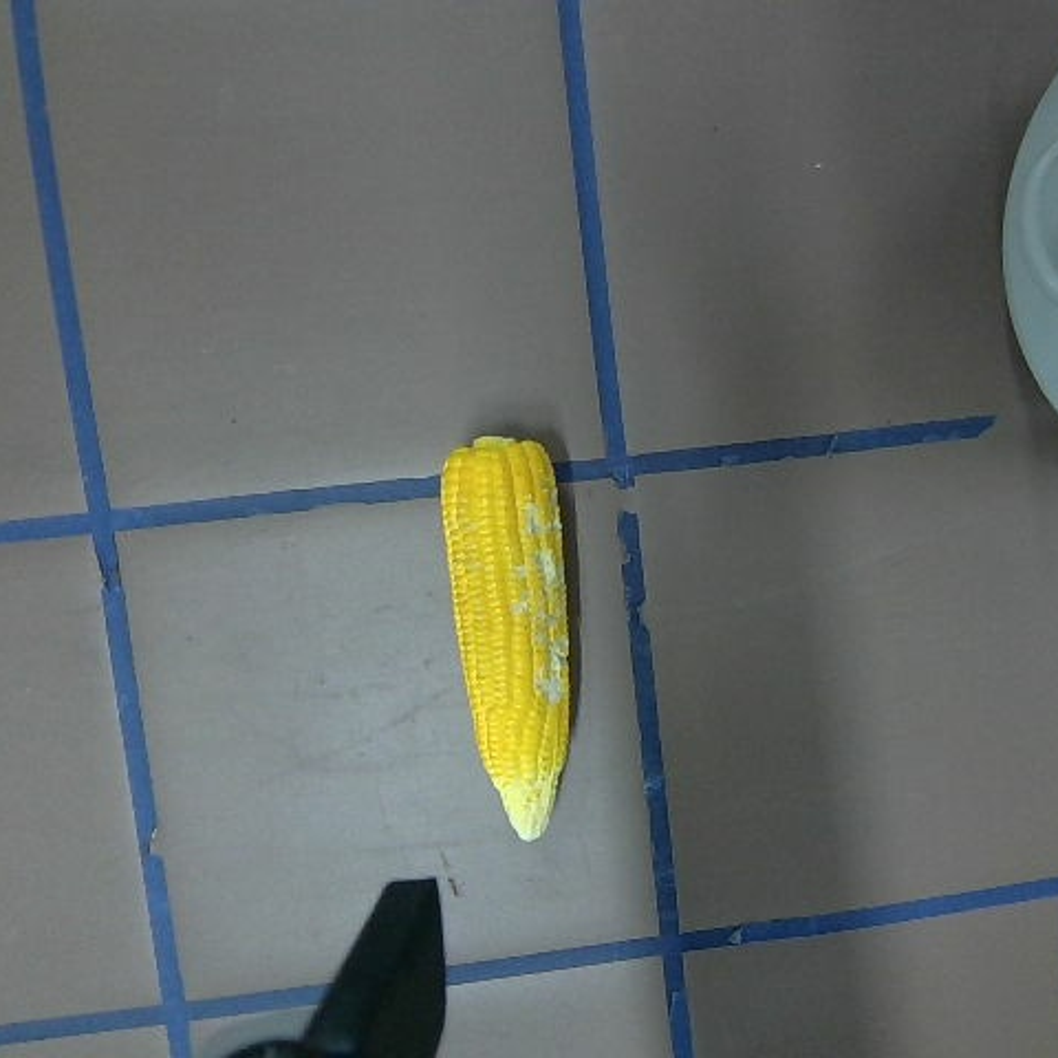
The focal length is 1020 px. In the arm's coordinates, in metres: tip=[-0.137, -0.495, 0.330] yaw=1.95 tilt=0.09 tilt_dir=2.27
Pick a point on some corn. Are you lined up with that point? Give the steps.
Corn: pixel (512, 640)
Spot straight below the gripper: (635, 596)
Offset right in the image ≈ -0.056 m
Offset up in the image ≈ -0.012 m
Image right, in the arm's axes = (cos(yaw), sin(yaw)) = (cos(1.95), sin(1.95)) = (-0.370, 0.929)
Image up, in the arm's axes = (-sin(yaw), cos(yaw)) = (-0.929, -0.370)
Move = offset right × image right + offset up × image up = -0.056 × (-0.370, 0.929) + (-0.012) × (-0.929, -0.370) = (0.032, -0.048) m
Target = tip + move = (-0.137, -0.495) + (0.032, -0.048) = (-0.105, -0.543) m
Distance to move = √(0.032² + (-0.048)²) = 0.058 m
Lined up (within 0.02 m)? 0.058 ≥ 0.02, so no
